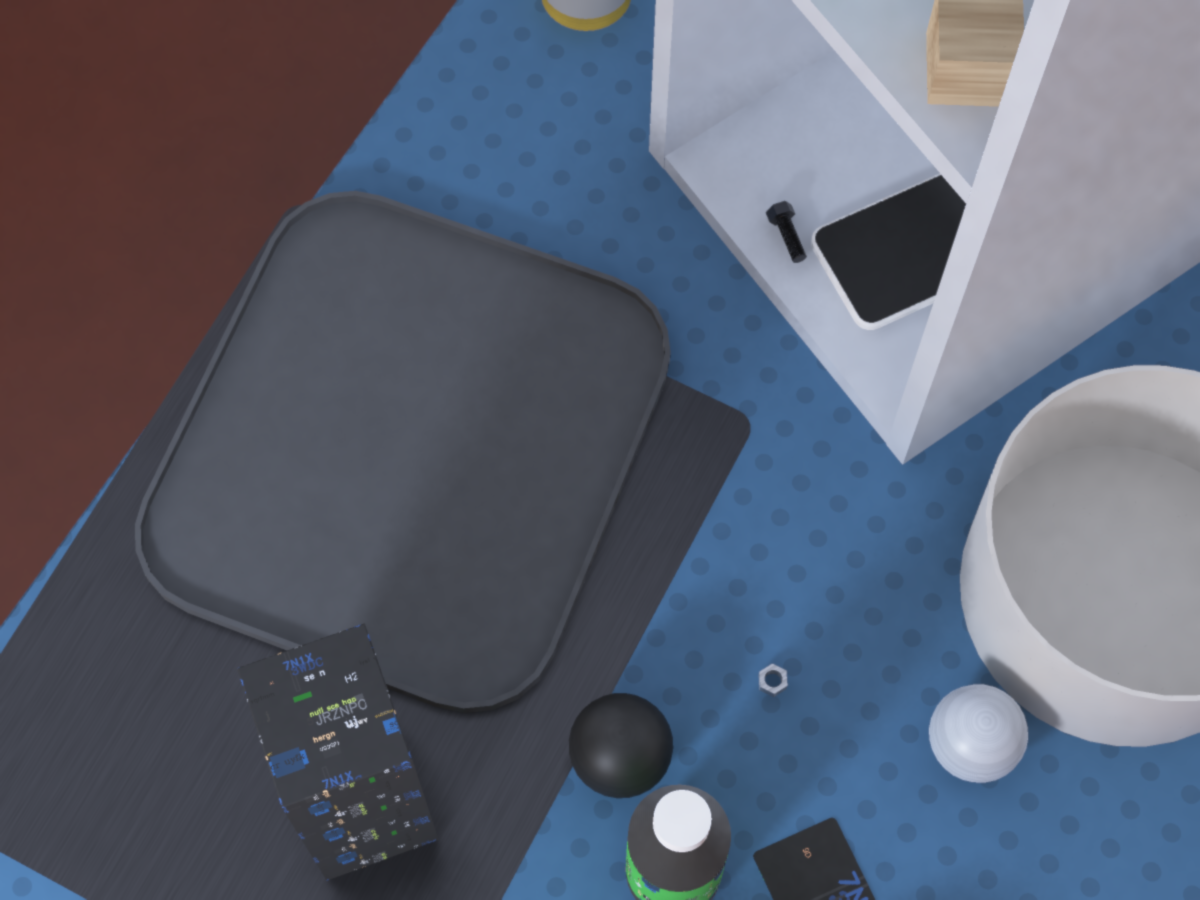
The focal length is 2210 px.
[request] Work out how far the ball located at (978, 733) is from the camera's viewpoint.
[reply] The camera is 1.26 m from the ball located at (978, 733).
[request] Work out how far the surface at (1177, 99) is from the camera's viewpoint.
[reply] The camera is 1.10 m from the surface at (1177, 99).
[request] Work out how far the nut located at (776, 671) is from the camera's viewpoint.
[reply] The camera is 1.32 m from the nut located at (776, 671).
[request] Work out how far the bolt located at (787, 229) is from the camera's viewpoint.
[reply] The camera is 1.41 m from the bolt located at (787, 229).
